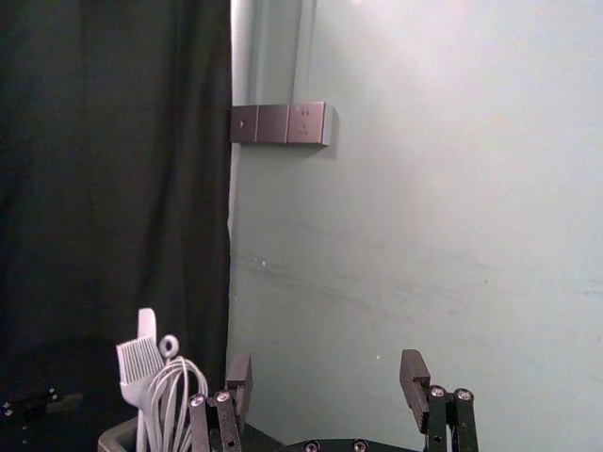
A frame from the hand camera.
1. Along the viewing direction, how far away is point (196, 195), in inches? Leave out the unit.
36.1
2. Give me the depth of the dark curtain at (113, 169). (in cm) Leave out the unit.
78.9
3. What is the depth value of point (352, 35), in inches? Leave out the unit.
29.8
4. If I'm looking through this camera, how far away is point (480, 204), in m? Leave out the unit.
0.657
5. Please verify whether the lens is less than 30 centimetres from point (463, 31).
no
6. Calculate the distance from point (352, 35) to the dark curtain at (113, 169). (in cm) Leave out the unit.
57.5
